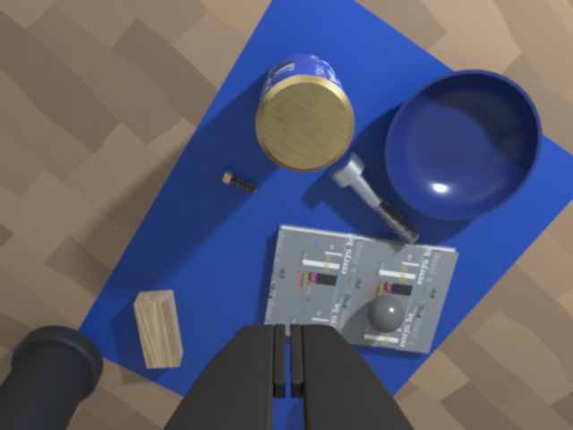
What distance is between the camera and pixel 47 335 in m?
0.552

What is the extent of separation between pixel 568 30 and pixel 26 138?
0.475 m

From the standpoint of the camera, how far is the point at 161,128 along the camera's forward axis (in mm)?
487

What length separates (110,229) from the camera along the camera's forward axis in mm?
526

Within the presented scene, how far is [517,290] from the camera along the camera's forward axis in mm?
549

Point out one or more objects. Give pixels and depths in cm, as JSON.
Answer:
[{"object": "book", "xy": [354, 278], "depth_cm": 53.2}, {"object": "ball", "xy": [385, 313], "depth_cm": 50.9}, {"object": "bowl", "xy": [463, 144], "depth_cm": 48.7}, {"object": "block", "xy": [158, 329], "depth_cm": 54.2}, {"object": "bolt", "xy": [371, 194], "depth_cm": 48.6}, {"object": "can", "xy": [303, 115], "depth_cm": 35.8}]

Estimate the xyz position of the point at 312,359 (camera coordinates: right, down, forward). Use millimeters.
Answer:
(5, 28, 106)

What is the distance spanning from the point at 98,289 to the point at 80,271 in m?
0.025

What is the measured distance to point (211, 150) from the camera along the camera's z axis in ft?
1.621

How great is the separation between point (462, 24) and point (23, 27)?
1.189 feet

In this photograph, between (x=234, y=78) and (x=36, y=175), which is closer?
(x=234, y=78)

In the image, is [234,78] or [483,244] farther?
[483,244]

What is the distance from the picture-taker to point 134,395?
1.980ft

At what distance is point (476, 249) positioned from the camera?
0.531 metres

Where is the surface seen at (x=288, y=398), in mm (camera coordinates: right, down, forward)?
(2, 201, 603)

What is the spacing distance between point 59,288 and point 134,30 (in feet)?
0.874

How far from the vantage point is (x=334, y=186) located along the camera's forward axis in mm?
507

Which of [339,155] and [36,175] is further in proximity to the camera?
[36,175]
